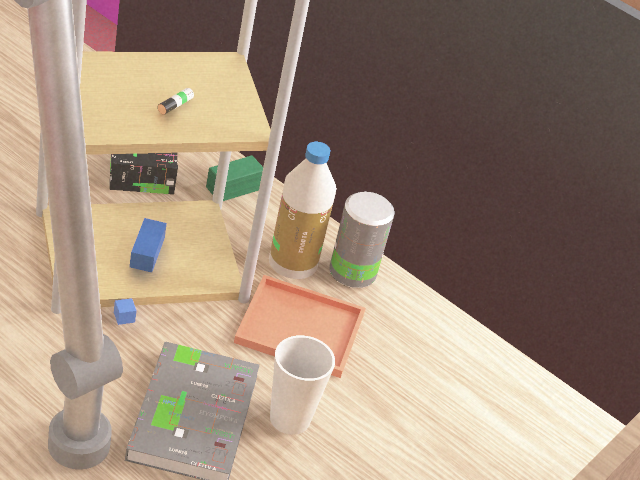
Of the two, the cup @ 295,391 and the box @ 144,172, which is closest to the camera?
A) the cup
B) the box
A)
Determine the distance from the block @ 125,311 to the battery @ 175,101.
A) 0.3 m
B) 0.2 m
A)
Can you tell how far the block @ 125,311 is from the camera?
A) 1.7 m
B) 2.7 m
A)
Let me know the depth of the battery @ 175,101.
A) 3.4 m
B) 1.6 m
B)
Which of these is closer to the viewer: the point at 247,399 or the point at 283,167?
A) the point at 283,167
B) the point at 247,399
B)
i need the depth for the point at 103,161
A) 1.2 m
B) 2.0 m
B)
